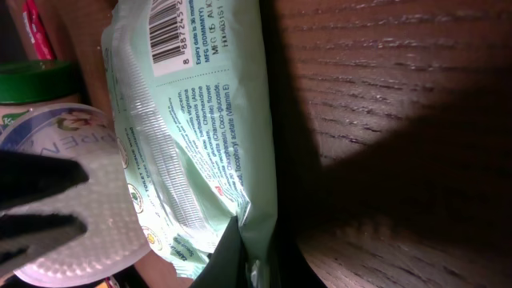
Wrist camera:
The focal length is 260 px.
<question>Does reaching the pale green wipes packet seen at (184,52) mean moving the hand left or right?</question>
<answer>left</answer>
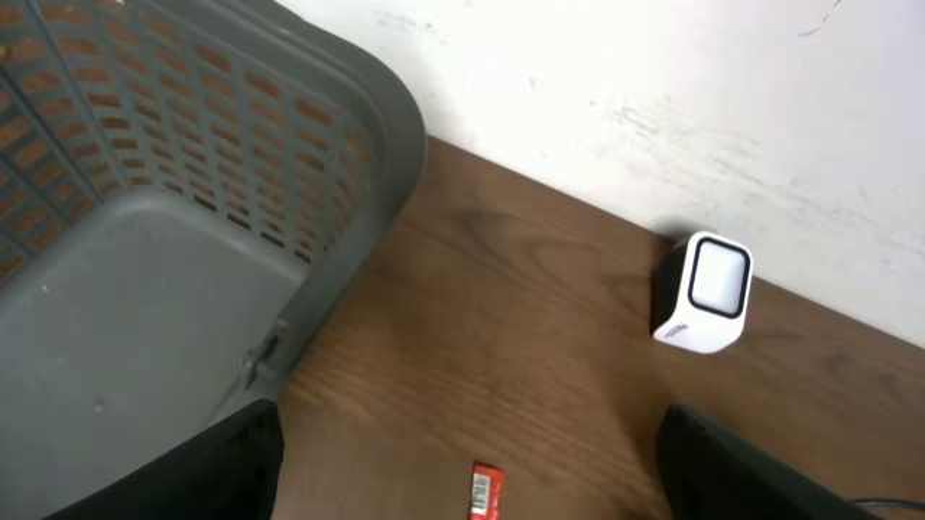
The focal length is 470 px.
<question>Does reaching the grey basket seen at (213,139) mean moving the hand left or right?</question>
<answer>left</answer>
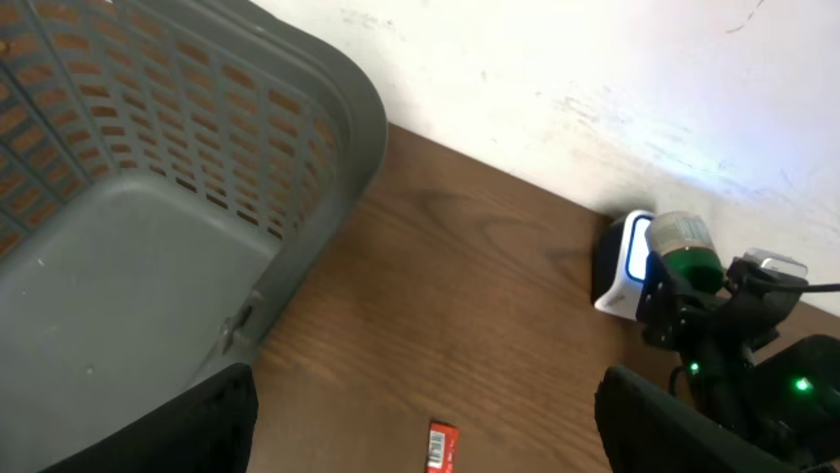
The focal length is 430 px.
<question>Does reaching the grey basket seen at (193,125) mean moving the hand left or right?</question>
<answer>left</answer>
